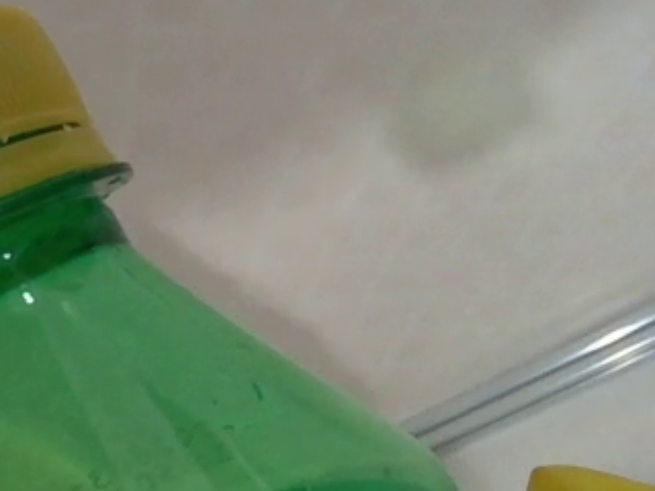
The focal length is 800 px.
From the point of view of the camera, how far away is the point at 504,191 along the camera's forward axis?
533 mm

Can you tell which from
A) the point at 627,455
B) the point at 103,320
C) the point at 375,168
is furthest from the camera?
the point at 627,455

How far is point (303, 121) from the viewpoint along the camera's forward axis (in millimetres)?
442

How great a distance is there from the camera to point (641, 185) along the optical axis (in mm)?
566

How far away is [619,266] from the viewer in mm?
646

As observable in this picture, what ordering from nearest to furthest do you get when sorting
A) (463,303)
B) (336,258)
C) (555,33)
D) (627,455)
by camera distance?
(555,33), (336,258), (463,303), (627,455)

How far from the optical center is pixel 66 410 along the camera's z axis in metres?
0.07

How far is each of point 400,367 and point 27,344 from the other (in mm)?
626

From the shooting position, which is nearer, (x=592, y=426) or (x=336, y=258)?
(x=336, y=258)

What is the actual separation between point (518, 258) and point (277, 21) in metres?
0.29

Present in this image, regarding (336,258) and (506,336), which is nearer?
(336,258)

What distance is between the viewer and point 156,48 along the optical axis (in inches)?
15.05

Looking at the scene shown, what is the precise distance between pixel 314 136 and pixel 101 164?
1.216ft

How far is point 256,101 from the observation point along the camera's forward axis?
1.390 feet

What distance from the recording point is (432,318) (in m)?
0.64

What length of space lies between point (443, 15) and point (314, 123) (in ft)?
0.29

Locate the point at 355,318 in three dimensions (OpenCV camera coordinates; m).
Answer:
(0.019, 0.055, 0.610)

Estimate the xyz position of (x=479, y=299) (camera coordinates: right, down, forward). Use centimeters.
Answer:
(11.5, 4.2, 63.0)

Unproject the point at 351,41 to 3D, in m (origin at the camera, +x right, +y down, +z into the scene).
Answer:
(0.011, -0.103, 0.409)

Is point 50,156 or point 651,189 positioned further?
point 651,189

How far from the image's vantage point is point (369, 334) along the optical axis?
634 mm

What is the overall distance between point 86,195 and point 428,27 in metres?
0.35
